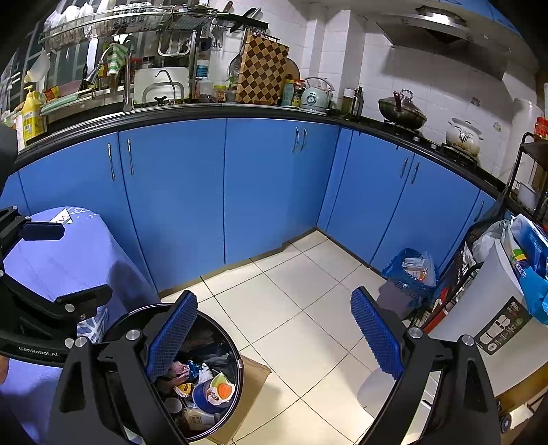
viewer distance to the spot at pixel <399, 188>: 0.91 m.
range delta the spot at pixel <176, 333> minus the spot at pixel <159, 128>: -0.43 m.
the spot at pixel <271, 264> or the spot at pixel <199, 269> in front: The spot at pixel <199, 269>.
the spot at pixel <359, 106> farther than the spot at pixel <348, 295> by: 0.29 m.
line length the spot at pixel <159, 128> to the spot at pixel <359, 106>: 1.44 m.
